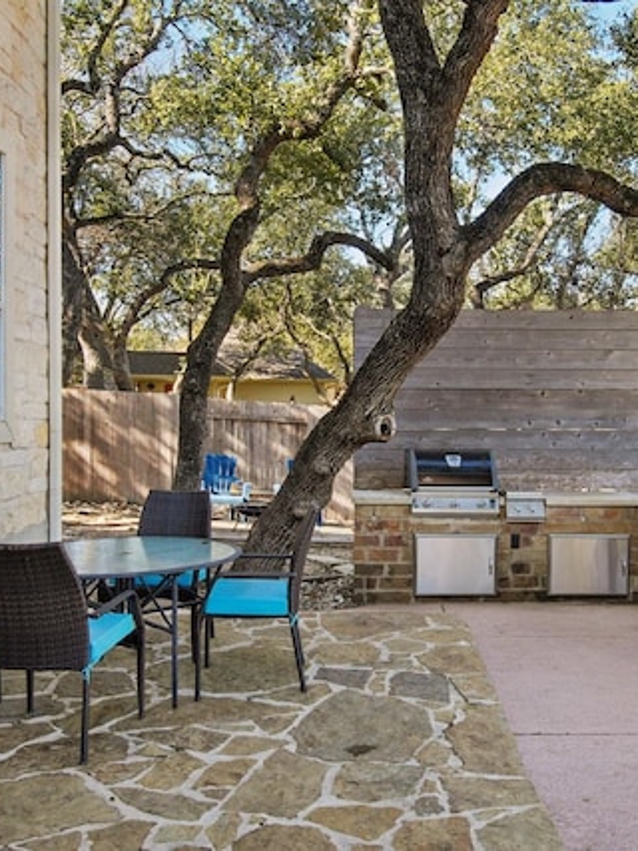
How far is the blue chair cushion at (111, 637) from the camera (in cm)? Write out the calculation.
Opposite edges: (90, 617), (90, 670)
Physical size ≈ 22.5 cm
Apparent size = 670 − 617 = 53 px
Focal length ≈ 810 px
Depth = focal length × physical size ÷ apparent size = 810 × 22.5 ÷ 53 = 343.9 cm
